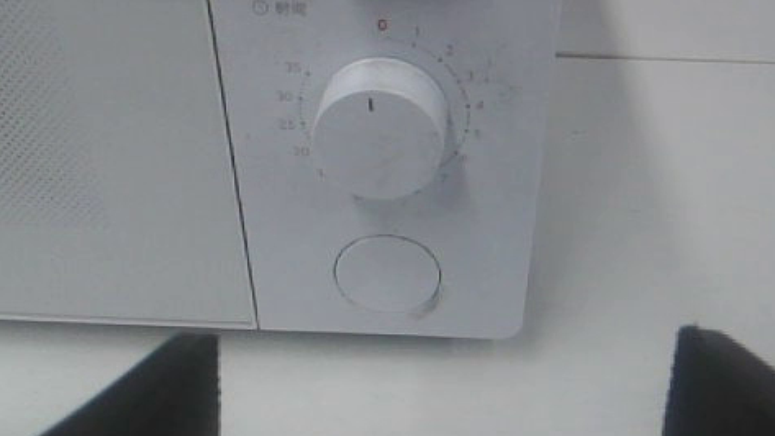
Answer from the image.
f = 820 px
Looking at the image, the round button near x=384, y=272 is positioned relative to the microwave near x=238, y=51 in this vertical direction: down.
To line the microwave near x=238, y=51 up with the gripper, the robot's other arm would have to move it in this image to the right.
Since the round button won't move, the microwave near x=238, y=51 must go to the right in the image to meet it.
